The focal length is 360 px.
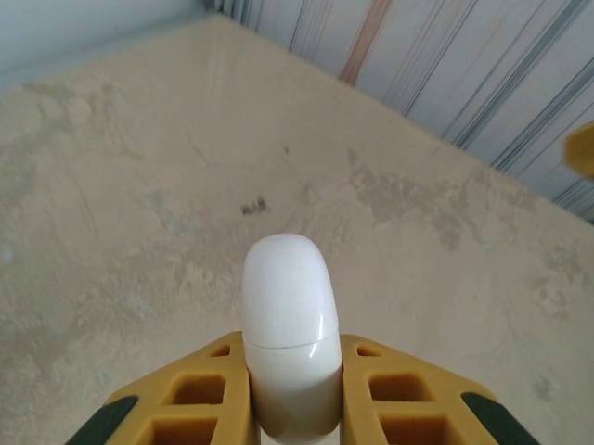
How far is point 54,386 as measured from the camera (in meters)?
0.22

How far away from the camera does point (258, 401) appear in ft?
0.23

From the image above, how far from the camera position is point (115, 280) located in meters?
0.27

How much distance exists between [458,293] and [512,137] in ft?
1.12

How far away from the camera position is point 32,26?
1.457 feet

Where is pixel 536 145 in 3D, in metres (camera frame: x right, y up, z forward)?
(0.380, 0.117, 0.559)

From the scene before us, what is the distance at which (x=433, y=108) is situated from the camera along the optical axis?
1.960ft

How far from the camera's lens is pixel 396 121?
54.2 cm

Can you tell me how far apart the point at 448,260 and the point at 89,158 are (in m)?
0.38

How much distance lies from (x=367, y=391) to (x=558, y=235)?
0.54 m

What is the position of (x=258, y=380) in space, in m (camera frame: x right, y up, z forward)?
(-0.007, -0.031, 0.069)

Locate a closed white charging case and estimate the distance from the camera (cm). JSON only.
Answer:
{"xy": [288, 324], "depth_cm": 6.8}

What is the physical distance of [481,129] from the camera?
583 millimetres

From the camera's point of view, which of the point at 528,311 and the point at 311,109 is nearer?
the point at 528,311

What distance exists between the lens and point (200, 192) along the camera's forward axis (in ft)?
1.14

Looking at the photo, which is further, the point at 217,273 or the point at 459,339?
the point at 459,339

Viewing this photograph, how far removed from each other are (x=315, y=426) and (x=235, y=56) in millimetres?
542

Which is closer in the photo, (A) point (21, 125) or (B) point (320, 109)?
(A) point (21, 125)
